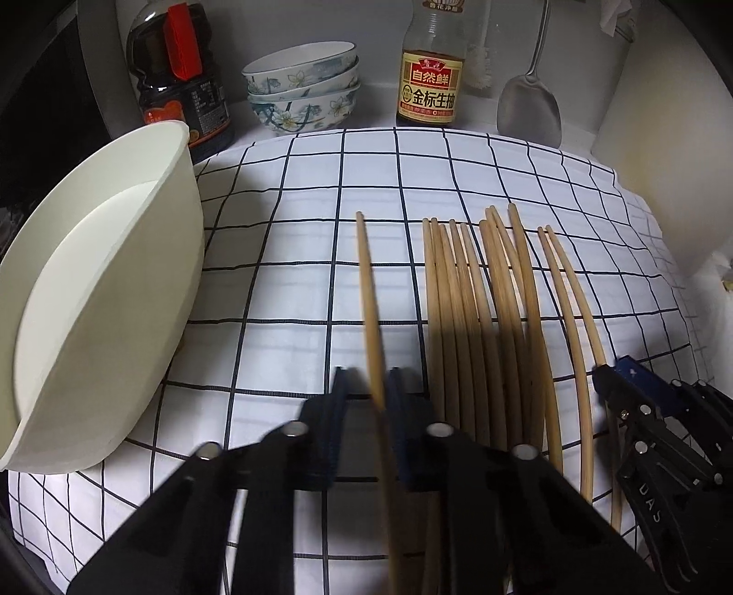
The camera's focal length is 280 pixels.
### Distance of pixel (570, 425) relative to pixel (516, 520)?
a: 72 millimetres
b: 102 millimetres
b

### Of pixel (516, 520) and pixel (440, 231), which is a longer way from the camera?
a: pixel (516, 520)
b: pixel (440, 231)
b

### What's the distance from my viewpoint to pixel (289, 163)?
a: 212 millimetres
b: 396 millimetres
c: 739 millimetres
a

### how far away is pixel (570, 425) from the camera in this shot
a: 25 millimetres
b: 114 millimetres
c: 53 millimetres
b

